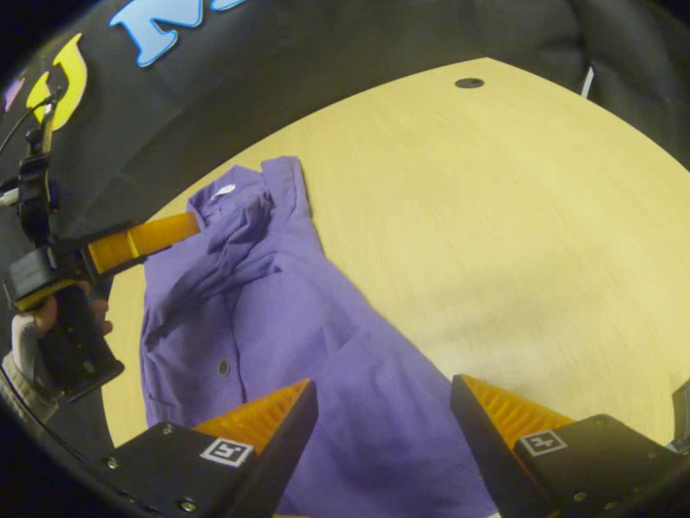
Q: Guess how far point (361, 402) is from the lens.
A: 18.5 cm
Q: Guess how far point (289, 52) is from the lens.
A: 40.1 cm
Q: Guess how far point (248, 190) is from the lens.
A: 41.5 cm
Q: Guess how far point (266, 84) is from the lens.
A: 45.8 cm
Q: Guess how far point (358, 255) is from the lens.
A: 27.5 cm
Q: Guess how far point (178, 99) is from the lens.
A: 42.7 cm
